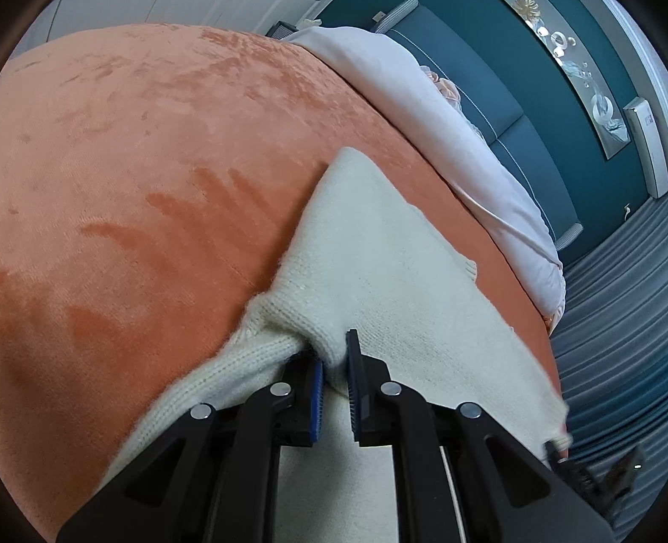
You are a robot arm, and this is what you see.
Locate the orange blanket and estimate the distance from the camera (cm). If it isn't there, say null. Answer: (143, 166), 9.0 centimeters
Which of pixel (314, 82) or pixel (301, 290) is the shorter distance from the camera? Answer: pixel (301, 290)
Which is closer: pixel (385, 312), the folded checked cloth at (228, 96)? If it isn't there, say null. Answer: null
